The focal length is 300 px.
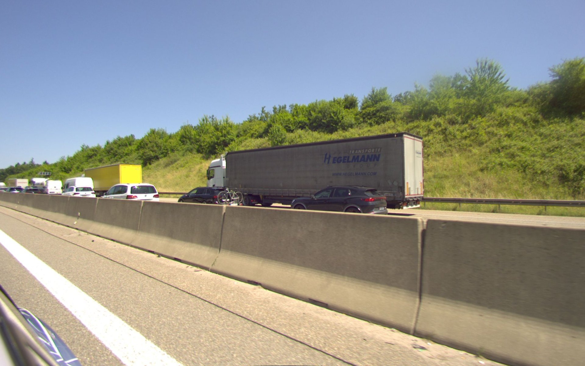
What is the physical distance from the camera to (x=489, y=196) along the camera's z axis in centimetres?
1929

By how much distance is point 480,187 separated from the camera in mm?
21121

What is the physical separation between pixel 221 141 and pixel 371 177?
46.0 meters

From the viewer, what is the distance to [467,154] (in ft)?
84.3

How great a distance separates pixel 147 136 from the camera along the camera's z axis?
253ft

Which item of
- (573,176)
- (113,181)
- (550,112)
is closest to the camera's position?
(573,176)

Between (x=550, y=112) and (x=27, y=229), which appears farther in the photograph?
(x=550, y=112)

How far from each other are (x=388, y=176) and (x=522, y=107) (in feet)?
73.7

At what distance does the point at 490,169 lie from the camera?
22.6 meters

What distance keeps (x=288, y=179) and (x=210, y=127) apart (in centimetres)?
5310

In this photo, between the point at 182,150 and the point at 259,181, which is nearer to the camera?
the point at 259,181

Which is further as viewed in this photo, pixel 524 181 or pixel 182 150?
pixel 182 150

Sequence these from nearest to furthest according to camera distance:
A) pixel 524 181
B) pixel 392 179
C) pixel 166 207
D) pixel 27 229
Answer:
pixel 166 207
pixel 27 229
pixel 392 179
pixel 524 181

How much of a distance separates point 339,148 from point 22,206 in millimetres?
20234

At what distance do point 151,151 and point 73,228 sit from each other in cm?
6686

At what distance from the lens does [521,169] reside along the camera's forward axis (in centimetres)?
2141

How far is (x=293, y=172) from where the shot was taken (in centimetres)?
1835

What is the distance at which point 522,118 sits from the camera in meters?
26.3

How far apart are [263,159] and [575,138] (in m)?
21.5

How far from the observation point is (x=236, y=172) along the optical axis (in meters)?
22.0

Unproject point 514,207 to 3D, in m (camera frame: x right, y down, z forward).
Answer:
(12.64, 1.36, 16.94)

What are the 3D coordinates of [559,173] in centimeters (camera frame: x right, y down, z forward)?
(1691, -50, 1890)

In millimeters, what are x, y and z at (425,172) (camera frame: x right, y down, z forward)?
(6552, -432, 14497)
